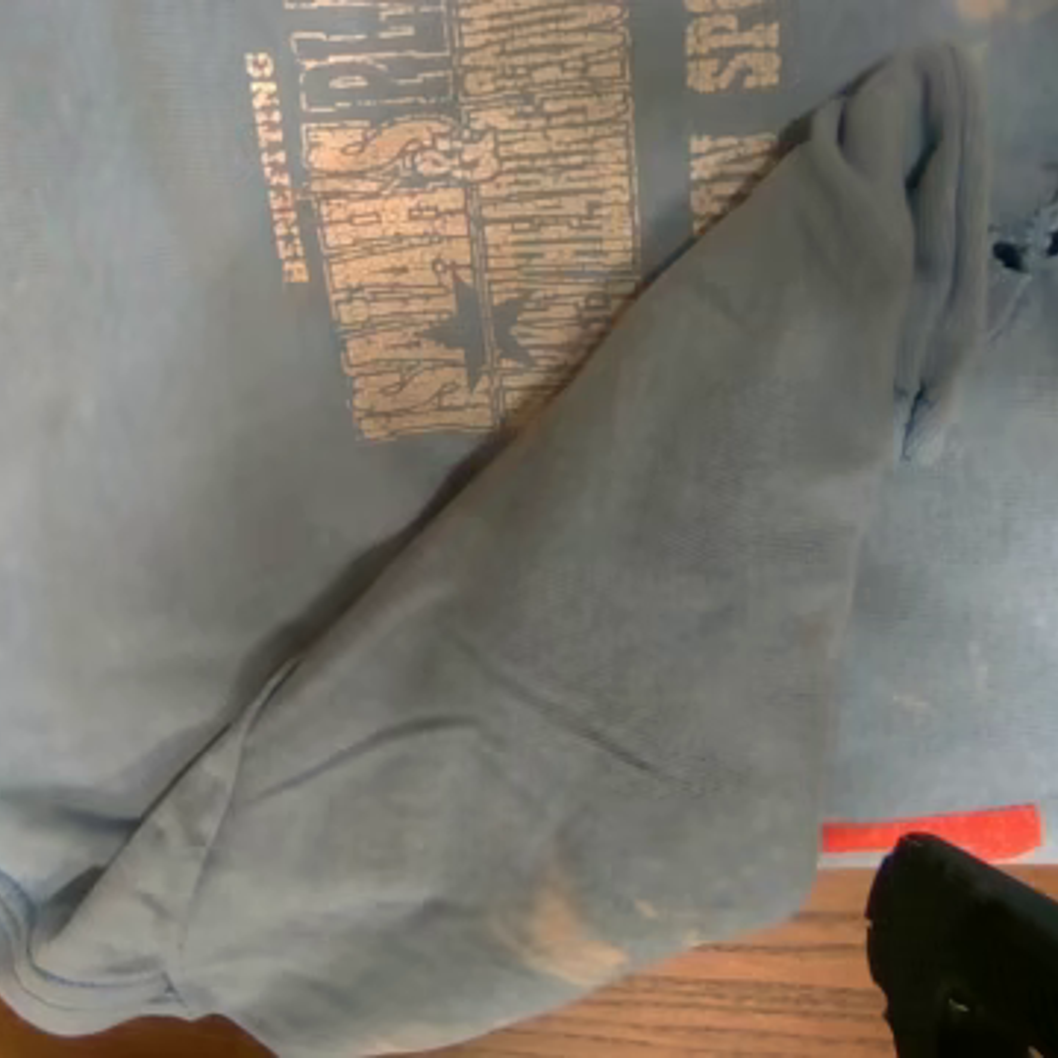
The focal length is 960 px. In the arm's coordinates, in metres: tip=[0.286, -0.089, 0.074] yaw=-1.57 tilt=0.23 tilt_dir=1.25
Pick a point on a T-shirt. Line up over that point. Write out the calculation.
T-shirt: at (545, 456)
Where the gripper would land: (511, 591)
Gap right in the image ~ 0.004 m
Gap up in the image ~ 0.021 m
Image right, in the arm's axes = (cos(yaw), sin(yaw)) = (cos(-1.57), sin(-1.57)) = (0.001, -1.000)
Image up, in the arm's axes = (-sin(yaw), cos(yaw)) = (1.000, 0.001)
Move = gap right * image right + gap up * image up = 0.004 * (0.001, -1.000) + 0.021 * (1.000, 0.001) = (0.021, -0.004) m
Target = tip + move = (0.286, -0.089) + (0.021, -0.004) = (0.307, -0.093) m
Length of the move = sqrt(0.021**2 + (-0.004)**2) = 0.021 m
Lined up before moving (within 0.02 m)? 0.021 >= 0.02, so no
